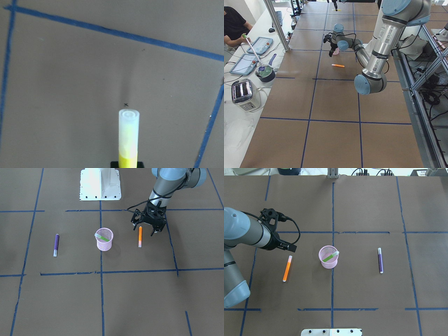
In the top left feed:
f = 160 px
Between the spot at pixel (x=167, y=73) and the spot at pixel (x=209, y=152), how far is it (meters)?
around 0.182 meters
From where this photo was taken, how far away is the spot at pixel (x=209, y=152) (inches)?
around 12.7 inches
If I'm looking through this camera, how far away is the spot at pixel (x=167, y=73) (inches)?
around 12.0 inches
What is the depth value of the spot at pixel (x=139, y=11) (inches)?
around 11.5 inches
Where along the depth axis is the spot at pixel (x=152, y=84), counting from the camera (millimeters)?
around 310 millimeters
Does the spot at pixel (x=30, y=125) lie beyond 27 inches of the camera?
no
